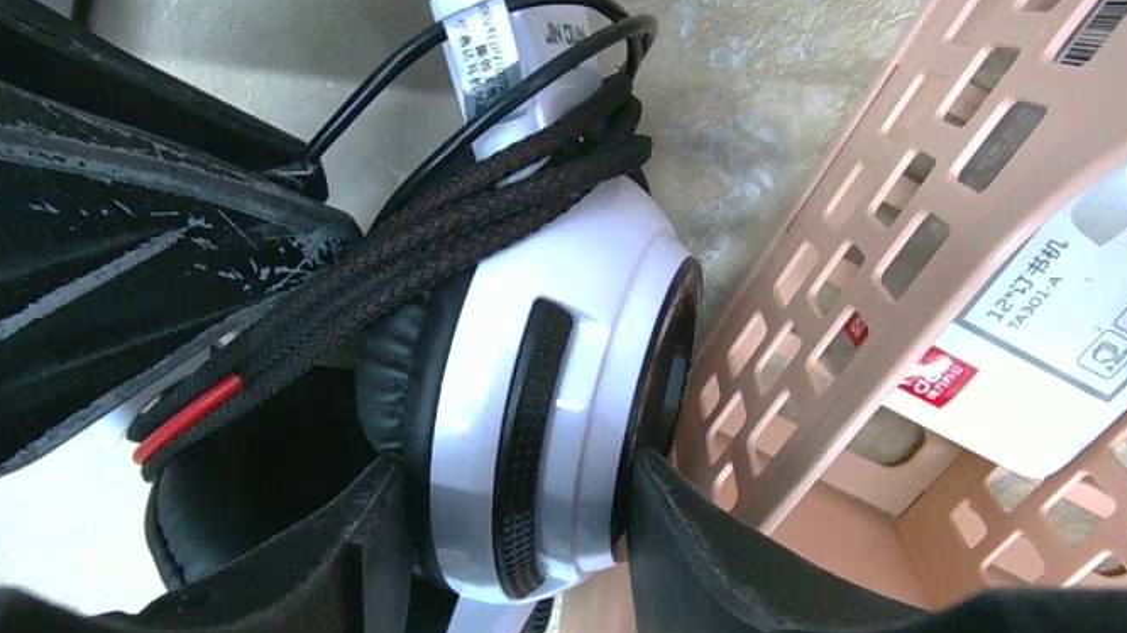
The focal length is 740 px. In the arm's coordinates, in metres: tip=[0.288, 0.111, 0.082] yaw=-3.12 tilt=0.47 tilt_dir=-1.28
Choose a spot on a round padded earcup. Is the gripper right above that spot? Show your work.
Round padded earcup: pixel (388, 339)
Where the gripper would land: (522, 459)
Error right in the image ≈ -0.022 m
Error up in the image ≈ 0.029 m
Image right, in the arm's axes = (cos(yaw), sin(yaw)) = (cos(-3.12), sin(-3.12)) = (-1.000, -0.022)
Image up, in the arm's axes = (-sin(yaw), cos(yaw)) = (0.022, -1.000)
Move = error right × image right + error up × image up = -0.022 × (-1.000, -0.022) + 0.029 × (0.022, -1.000) = (0.023, -0.029) m
Target = tip + move = (0.288, 0.111) + (0.023, -0.029) = (0.311, 0.082) m
Distance to move = √(0.023² + (-0.029)²) = 0.037 m
Lined up (within 0.02 m)? 0.037 ≥ 0.02, so no
